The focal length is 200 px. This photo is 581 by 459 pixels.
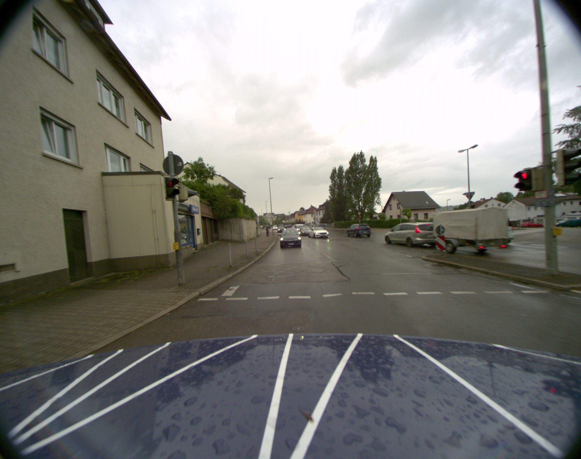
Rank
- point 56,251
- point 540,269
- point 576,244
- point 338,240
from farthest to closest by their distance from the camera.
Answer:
point 338,240
point 576,244
point 540,269
point 56,251

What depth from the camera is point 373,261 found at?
30.1 ft

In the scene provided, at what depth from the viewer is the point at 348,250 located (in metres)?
13.6

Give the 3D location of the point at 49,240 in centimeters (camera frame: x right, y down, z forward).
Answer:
(-674, 24, 568)

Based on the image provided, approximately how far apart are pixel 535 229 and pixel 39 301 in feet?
52.4

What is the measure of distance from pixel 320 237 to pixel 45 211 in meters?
22.9

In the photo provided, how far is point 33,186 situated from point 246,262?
6940 mm

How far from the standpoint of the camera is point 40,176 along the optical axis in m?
5.53

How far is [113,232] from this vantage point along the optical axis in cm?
788

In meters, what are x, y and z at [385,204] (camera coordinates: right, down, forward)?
(25.57, -7.27, 55.39)

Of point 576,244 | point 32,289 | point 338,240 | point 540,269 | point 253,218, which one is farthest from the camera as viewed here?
point 253,218

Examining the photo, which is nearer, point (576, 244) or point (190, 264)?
point (190, 264)

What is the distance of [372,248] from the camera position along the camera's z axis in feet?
45.0

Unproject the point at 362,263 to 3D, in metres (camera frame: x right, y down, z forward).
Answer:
(3.05, 1.37, 8.77)

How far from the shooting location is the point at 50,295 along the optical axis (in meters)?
5.57

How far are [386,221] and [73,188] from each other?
44190mm

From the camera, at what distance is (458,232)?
9.74m

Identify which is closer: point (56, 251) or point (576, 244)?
point (56, 251)

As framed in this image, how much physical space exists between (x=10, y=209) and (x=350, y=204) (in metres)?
45.2

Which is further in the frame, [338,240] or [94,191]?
[338,240]

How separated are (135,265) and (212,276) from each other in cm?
350

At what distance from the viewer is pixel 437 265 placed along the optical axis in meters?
7.84

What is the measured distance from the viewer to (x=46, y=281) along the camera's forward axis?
551 centimetres
